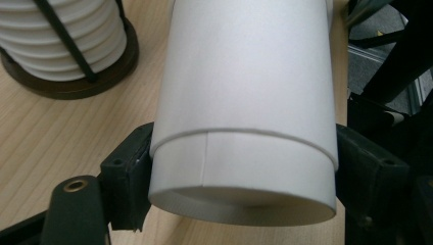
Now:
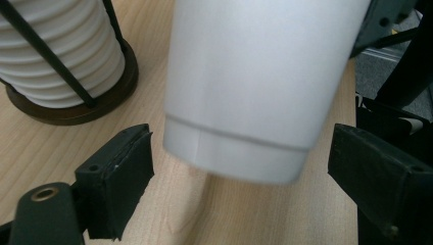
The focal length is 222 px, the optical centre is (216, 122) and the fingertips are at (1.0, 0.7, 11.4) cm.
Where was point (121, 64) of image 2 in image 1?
[123, 41]
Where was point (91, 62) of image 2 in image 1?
[95, 35]
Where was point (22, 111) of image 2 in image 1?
[19, 82]
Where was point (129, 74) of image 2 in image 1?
[130, 51]
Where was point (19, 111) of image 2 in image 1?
[16, 82]
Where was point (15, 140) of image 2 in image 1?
[11, 111]
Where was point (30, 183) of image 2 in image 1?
[28, 155]
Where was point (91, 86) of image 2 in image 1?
[93, 60]
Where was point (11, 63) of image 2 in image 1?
[13, 28]
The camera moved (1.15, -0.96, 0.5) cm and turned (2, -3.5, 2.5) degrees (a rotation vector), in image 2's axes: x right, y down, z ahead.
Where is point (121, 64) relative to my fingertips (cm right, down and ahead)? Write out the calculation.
Same point in image 1: (123, 41)
Lens distortion: small
With the camera's turn undone = (123, 41) rotated by (-2, 3.5, -2.5) degrees = (136, 55)
Shift in x = 136 - 121 = 15 px
Pixels from centre = 136 - 216 = -80 px
Depth = (focal length * move right - pixels from centre * move ahead) / shift = (222 * 1.15 - (-80) * 0.5) / 15 = (255.3 - (-40)) / 15 = 295.3 / 15 = 19.7 cm
Right of the camera = (x - centre x) * depth / focal length = (121 - 216) * 19.7 / 222 = -8.4 cm
Down from the camera = (y - centre y) * depth / focal length = (64 - 122) * 19.7 / 222 = -5.1 cm
Offset = (right, down, depth) - fingertips = (-8.4, -5.1, 19.7) - (1.0, 0.7, 11.4) = (-9.4, -5.8, 8.3) cm
Would the fingertips close on that exact spot? no
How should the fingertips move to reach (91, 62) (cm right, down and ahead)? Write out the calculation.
Same point in image 1: (95, 35)
Lens distortion: small
With the camera's turn undone = (95, 35) rotated by (-2, 3.5, -2.5) degrees = (110, 51)
Shift in x = 110 - 91 = 19 px
Pixels from centre = 110 - 216 = -106 px
Depth = (focal length * move right - pixels from centre * move ahead) / shift = (222 * 1.15 - (-106) * 0.5) / 19 = (255.3 - (-53)) / 19 = 308.3 / 19 = 16.2 cm
Right of the camera = (x - centre x) * depth / focal length = (91 - 216) * 16.2 / 222 = -9.1 cm
Down from the camera = (y - centre y) * depth / focal length = (62 - 122) * 16.2 / 222 = -4.4 cm
Offset = (right, down, depth) - fingertips = (-9.1, -4.4, 16.2) - (1.0, 0.7, 11.4) = (-10.1, -5.1, 4.8) cm
Would the fingertips close on that exact spot? no
